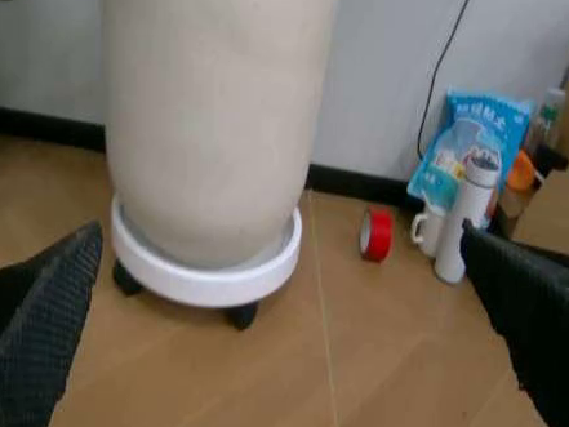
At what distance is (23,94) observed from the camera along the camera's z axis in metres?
1.133

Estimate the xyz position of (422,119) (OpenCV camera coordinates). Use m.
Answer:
(0.367, -0.189, 1.181)

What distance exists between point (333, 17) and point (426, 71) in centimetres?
56.6

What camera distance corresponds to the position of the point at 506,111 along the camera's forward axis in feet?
3.575

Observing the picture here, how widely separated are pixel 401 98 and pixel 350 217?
277 mm

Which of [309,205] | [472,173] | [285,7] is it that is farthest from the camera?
[309,205]

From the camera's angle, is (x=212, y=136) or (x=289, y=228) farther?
(x=289, y=228)

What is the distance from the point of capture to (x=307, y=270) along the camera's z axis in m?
0.980

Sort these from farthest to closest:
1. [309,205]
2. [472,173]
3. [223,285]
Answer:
[309,205]
[472,173]
[223,285]

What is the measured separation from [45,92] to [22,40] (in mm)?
116

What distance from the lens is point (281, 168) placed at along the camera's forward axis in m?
0.693

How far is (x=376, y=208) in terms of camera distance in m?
1.256

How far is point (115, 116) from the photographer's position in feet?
2.179

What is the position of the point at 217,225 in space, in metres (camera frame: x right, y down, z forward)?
(-0.112, 0.015, 0.679)

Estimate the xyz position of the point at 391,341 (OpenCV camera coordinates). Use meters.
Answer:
(0.213, 0.195, 0.869)

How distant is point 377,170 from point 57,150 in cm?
93.1

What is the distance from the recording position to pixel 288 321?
2.775 feet

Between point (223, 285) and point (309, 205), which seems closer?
point (223, 285)

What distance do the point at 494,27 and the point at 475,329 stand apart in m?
0.581

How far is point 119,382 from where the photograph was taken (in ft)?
2.168

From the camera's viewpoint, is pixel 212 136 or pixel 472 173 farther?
pixel 472 173

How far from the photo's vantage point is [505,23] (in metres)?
1.124

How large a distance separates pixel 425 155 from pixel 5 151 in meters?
1.189
